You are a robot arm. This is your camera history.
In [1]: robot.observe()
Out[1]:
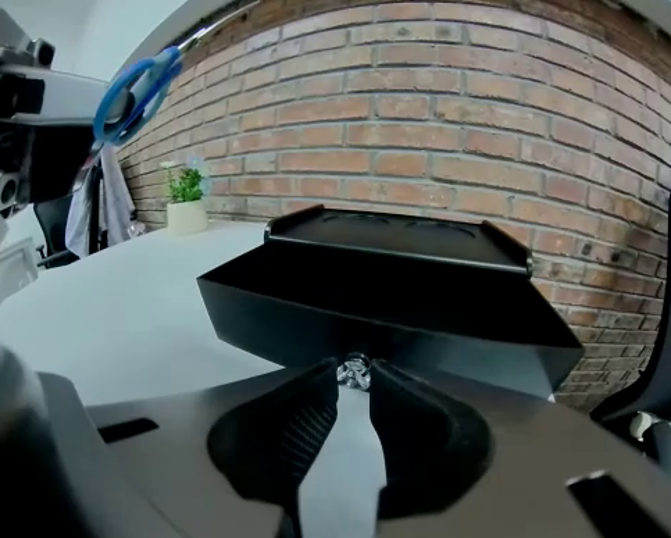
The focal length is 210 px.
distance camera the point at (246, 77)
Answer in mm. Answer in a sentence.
In this image, the depth of the point at (246, 77) is roughly 430 millimeters.
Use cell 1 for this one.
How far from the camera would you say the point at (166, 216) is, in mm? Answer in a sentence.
Measured from the camera, the point at (166, 216) is 805 millimeters away.
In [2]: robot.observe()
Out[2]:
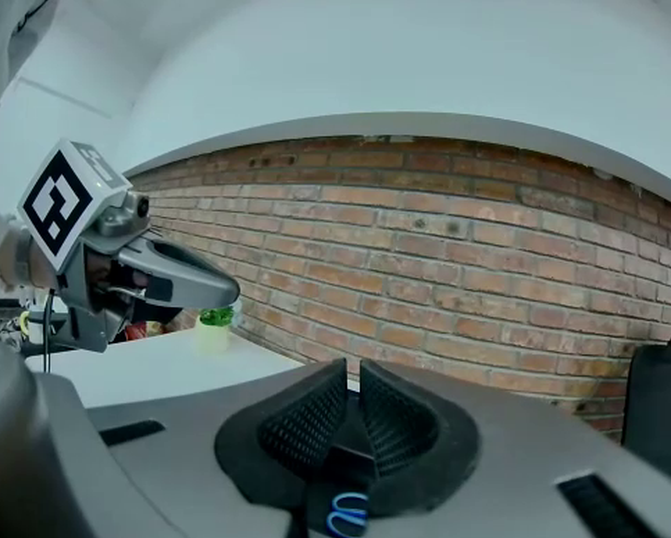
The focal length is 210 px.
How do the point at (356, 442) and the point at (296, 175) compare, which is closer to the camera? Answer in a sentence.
In the comparison between the point at (356, 442) and the point at (296, 175), the closer to the camera is the point at (356, 442).
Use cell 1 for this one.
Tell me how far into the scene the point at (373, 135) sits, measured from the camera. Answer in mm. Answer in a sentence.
The camera depth at the point at (373, 135) is 391 millimeters.
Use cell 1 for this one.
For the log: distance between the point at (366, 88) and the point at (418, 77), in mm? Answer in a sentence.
The point at (366, 88) and the point at (418, 77) are 114 millimeters apart.
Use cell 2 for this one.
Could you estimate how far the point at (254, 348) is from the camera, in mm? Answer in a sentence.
The camera depth at the point at (254, 348) is 649 millimeters.
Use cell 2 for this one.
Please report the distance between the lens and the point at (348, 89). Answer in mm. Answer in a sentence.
The range from the camera to the point at (348, 89) is 432 millimeters.
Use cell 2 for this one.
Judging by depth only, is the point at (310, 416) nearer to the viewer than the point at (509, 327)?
yes
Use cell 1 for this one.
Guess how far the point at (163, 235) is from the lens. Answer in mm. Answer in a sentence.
The point at (163, 235) sits 484 millimeters from the camera.
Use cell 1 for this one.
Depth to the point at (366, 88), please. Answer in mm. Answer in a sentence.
The estimated depth of the point at (366, 88) from the camera is 351 millimeters.
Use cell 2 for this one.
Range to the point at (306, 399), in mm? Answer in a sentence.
The camera depth at the point at (306, 399) is 76 millimeters.
